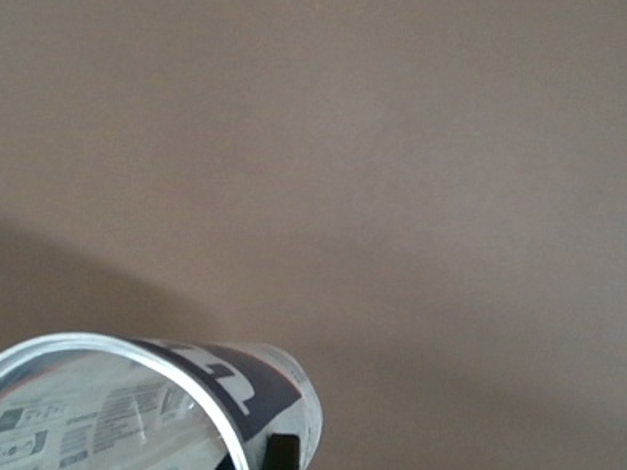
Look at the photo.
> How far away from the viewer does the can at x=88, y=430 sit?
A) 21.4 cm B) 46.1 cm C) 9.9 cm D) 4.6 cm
A) 21.4 cm
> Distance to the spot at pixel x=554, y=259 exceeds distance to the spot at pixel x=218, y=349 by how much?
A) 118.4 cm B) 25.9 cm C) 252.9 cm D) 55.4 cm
B) 25.9 cm
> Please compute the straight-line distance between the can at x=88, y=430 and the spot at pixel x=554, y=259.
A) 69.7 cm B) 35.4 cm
B) 35.4 cm
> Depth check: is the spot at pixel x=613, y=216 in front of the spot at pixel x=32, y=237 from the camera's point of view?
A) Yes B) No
B) No
